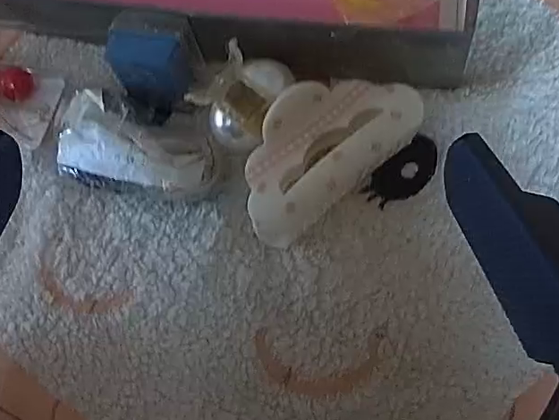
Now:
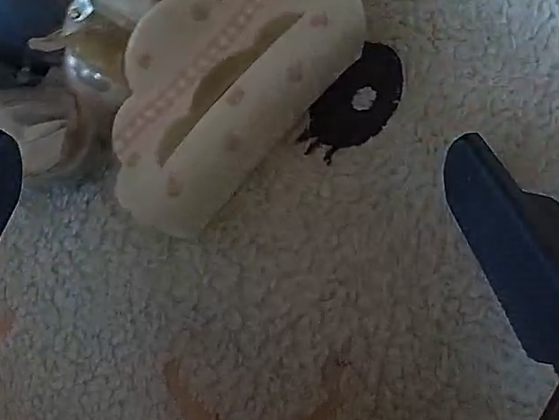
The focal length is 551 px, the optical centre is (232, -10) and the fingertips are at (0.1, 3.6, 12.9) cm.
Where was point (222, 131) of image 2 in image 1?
[327, 177]
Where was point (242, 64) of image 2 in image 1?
[341, 136]
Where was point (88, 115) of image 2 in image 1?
[216, 153]
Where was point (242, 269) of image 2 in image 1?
[320, 269]
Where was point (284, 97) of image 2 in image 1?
[365, 161]
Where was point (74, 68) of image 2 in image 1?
[219, 119]
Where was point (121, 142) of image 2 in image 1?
[252, 175]
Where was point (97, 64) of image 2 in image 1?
[239, 118]
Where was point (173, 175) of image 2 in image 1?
[291, 200]
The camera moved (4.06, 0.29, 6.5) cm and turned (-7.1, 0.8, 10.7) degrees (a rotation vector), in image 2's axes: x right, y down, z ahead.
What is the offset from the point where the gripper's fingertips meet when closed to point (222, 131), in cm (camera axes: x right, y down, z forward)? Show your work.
Same point in image 1: (327, 177)
Lens distortion: too large to triangulate
Estimated depth ≈ 11.8 cm
Right of the camera = (x - centre x) × depth / focal length = (222 - 232) × 11.8 / 551 = -0.2 cm
Down from the camera = (y - centre y) × depth / focal length = (131 - (-10)) × 11.8 / 551 = 3.0 cm
From the fingertips = (right, down, depth) - fingertips = (-0.2, 3.0, 11.8) - (0.1, 3.6, 12.9) = (-0.3, -0.6, -1.1) cm
Between the fingers? yes
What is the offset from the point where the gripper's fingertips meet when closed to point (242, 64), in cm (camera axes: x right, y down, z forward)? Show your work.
Same point in image 1: (341, 136)
Lens distortion: small
Without the rotation = (341, 136) rotated by (7.1, -0.8, -10.7) degrees = (349, 44)
Disparity in x = 349 - 242 = 107 px
Pixels from centre = 349 - 232 = 117 px
Depth = (focal length × move right - pixels from centre × move ahead) / disparity = (551 × 4.06 - 117 × 6.5) / 107 = (2237.06 - 760.5) / 107 = 1476.56 / 107 = 13.8 cm
Right of the camera = (x - centre x) × depth / focal length = (242 - 232) × 13.8 / 551 = 0.3 cm
Down from the camera = (y - centre y) × depth / focal length = (64 - (-10)) × 13.8 / 551 = 1.9 cm
From the fingertips = (right, down, depth) - fingertips = (0.3, 1.9, 13.8) - (0.1, 3.6, 12.9) = (0.2, -1.7, 0.9) cm
Between the fingers? maybe
